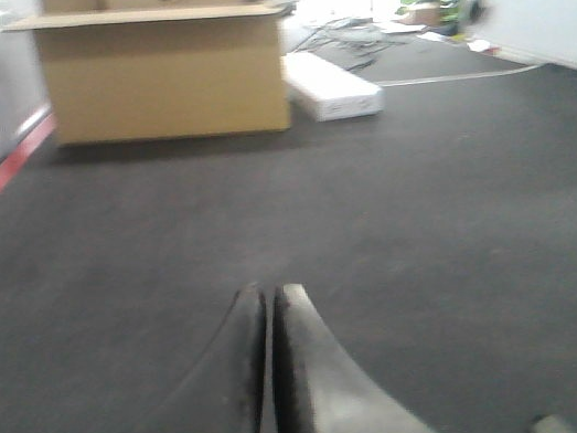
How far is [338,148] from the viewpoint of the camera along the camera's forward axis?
0.96 meters

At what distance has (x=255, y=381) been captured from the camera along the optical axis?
85 mm

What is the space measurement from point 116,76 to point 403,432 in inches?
39.98

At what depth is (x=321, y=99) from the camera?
43.93 inches

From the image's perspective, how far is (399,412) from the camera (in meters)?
0.07

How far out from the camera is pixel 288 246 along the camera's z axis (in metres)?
0.65

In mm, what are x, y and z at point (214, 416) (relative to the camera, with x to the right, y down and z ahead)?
(-10, 26, 71)

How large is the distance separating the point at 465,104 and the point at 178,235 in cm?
77.6

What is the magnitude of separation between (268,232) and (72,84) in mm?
544

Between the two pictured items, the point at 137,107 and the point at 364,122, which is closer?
the point at 137,107

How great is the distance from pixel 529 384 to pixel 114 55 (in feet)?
2.77

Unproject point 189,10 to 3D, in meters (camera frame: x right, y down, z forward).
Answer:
(-0.172, -0.357, 0.922)

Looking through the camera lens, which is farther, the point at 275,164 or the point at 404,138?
the point at 404,138

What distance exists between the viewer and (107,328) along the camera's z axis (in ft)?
1.72

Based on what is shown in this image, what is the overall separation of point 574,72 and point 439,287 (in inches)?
44.27

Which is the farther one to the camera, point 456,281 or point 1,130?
point 1,130

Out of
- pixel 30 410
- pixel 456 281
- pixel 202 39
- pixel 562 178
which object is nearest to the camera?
pixel 30 410

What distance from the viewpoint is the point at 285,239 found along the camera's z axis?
2.199 feet

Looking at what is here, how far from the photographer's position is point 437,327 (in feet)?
1.67

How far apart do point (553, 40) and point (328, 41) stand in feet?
2.75

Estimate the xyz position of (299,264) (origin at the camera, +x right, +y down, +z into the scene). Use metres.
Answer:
(0.012, 0.055, 0.614)

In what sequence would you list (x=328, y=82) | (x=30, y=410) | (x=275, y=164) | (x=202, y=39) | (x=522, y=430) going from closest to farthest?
1. (x=522, y=430)
2. (x=30, y=410)
3. (x=275, y=164)
4. (x=202, y=39)
5. (x=328, y=82)

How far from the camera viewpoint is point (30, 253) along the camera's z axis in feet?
2.17
